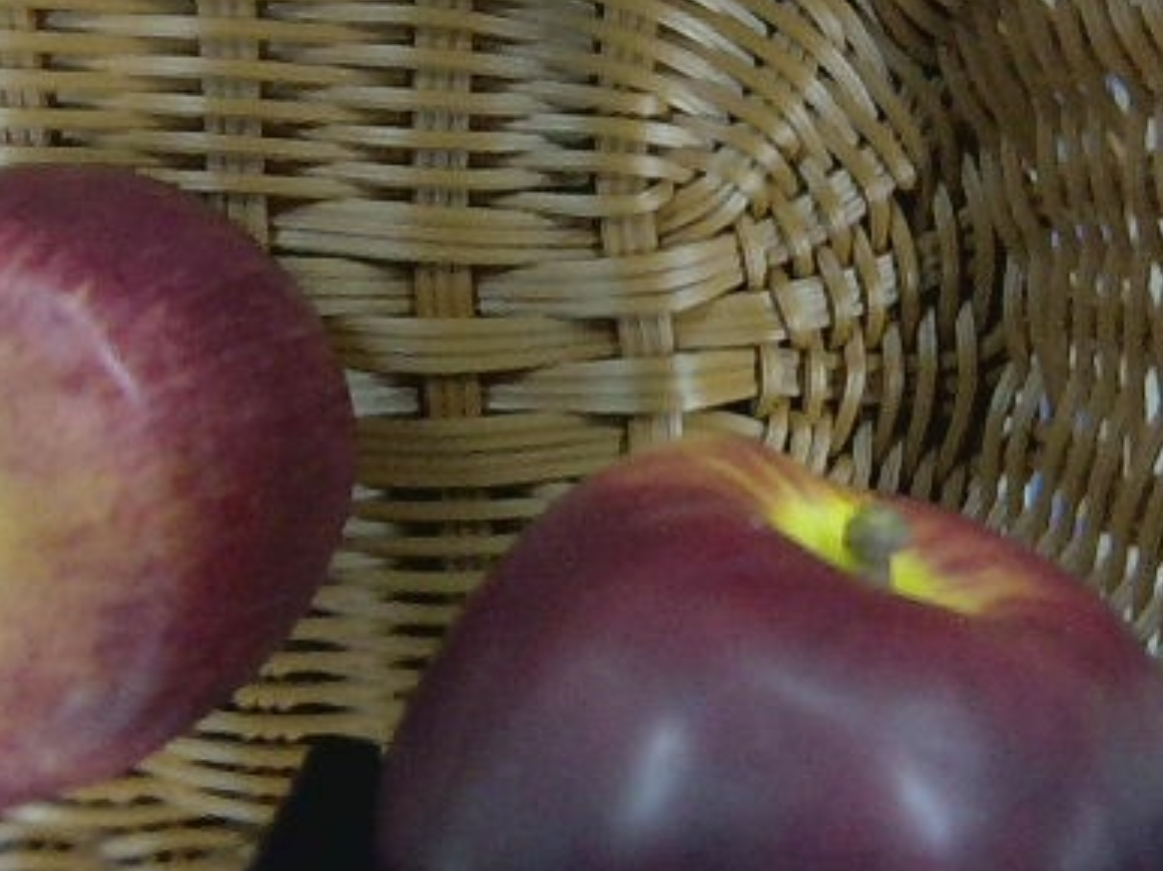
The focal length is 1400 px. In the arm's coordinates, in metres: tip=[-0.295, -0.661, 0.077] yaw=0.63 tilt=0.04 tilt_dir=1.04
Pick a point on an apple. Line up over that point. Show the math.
Apple: pixel (28, 415)
Spot straight below the gripper: (767, 776)
Gap right in the image ~ -0.077 m
Gap up in the image ~ 0.045 m
Image right, in the arm's axes = (cos(yaw), sin(yaw)) = (cos(0.63), sin(0.63)) = (0.808, 0.589)
Image up, in the arm's axes = (-sin(yaw), cos(yaw)) = (-0.589, 0.808)
Move = gap right * image right + gap up * image up = -0.077 * (0.808, 0.589) + 0.045 * (-0.589, 0.808) = (-0.089, -0.009) m
New position = tip + move = (-0.295, -0.661) + (-0.089, -0.009) = (-0.384, -0.670) m
Length of the move = sqrt((-0.089)**2 + (-0.009)**2) = 0.089 m
Lined up before moving (within 0.02 m)? 0.089 >= 0.02, so no
